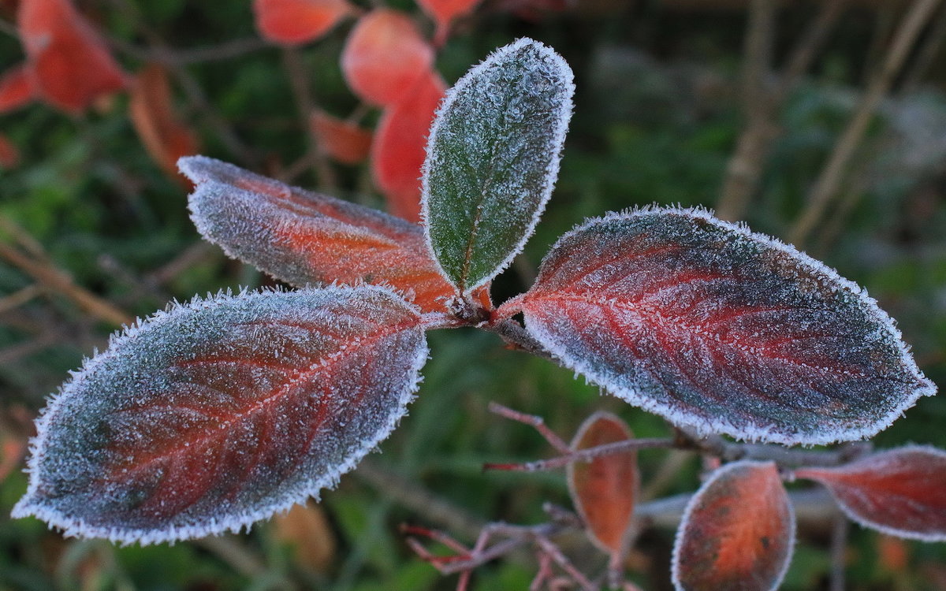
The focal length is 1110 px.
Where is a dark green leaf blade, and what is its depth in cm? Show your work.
Location: (493, 160)
Edge pixels: (454, 284), (534, 41)
Size in the image = √((534 - 454)² + (284 - 41)²) = 256 px
Real size ≈ 3.3 cm
Distance = focal length · real size / size in the image = 1110 · 3.3 / 256 = 14.3 cm
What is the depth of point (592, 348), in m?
0.137
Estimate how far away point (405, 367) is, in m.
0.141
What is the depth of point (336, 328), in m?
0.143
